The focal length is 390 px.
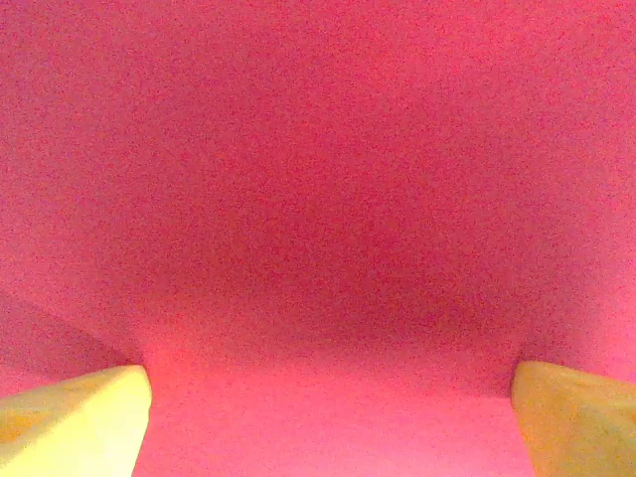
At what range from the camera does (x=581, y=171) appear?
0.074 metres

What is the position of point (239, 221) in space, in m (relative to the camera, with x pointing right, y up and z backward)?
(-0.017, 0.004, -0.078)

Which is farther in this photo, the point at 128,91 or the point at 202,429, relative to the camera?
the point at 202,429

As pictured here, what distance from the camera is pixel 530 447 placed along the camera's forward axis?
0.086 metres

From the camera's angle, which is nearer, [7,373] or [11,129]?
[11,129]

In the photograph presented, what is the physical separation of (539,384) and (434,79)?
6.5 cm

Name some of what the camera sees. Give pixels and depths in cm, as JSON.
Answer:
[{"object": "red paper", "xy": [318, 199], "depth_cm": 7.6}]

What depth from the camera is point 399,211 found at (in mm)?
77

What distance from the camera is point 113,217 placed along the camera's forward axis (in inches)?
3.06

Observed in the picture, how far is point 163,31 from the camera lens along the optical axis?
0.065 meters

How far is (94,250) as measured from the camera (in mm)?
80

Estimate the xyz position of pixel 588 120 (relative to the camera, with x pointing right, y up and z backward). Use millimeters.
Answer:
(48, 22, -70)

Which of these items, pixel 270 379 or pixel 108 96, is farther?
pixel 270 379

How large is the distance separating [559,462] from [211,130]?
0.303 feet

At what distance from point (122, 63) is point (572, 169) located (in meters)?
0.084

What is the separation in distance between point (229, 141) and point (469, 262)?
54 mm

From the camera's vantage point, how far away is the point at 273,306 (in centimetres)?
8.5

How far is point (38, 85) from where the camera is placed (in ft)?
0.225
